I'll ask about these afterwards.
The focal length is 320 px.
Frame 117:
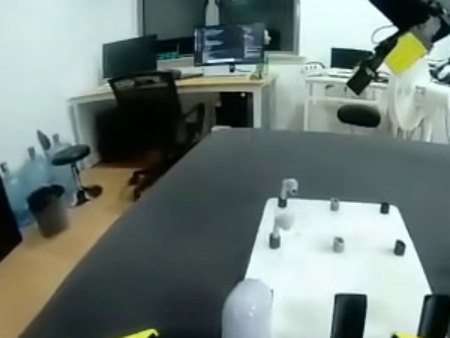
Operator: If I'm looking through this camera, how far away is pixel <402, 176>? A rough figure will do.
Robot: 0.4 m
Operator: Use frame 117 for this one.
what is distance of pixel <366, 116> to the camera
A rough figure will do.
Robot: 1.9 m
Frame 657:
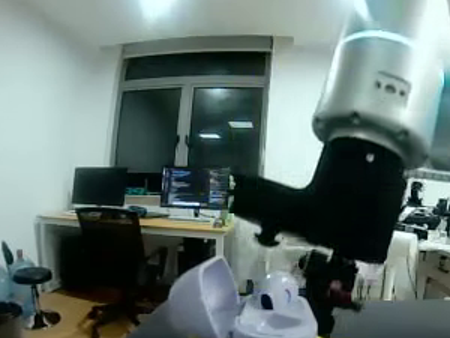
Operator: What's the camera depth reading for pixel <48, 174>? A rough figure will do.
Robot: 2.6 m
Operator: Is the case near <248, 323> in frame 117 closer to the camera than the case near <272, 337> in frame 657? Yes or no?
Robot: No
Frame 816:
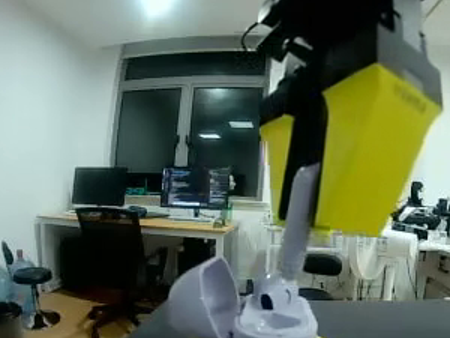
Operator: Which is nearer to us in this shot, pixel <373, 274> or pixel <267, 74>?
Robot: Pixel <373, 274>
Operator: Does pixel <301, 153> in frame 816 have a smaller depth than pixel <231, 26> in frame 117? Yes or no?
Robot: Yes
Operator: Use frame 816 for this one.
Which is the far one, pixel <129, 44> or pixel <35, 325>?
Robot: Pixel <129, 44>
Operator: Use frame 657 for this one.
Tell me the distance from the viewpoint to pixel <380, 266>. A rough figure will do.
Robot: 1.1 m
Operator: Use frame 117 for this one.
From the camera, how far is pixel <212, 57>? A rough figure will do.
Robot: 2.5 m
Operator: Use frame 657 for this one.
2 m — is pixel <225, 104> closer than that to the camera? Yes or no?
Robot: No
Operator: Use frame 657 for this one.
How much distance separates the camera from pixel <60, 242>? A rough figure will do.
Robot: 2.7 m
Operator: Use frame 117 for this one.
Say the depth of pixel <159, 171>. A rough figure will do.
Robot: 2.4 m
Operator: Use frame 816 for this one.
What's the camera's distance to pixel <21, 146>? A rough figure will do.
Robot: 2.2 m
